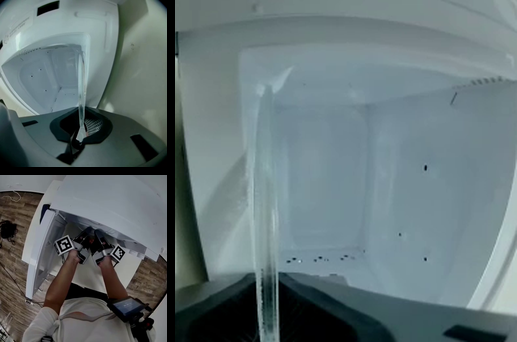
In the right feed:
Q1. Okay, the spot at pixel (365, 171) versus the spot at pixel (187, 325): which one's closer to the camera?
A1. the spot at pixel (187, 325)

Q2. What's the spatial distance between the spot at pixel (365, 171) and the spot at pixel (359, 114)?
A2. 10.4 centimeters

Q3. What's the distance between the spot at pixel (367, 152) and the spot at pixel (187, 325)?
A3. 36.6 centimeters

Q4. Looking at this photo, what's the depth of the spot at pixel (359, 114)?
A4. 35.9 centimeters

Q5. How far does the spot at pixel (367, 152) lie from the point of view of this shot?
A5. 38.5 centimeters

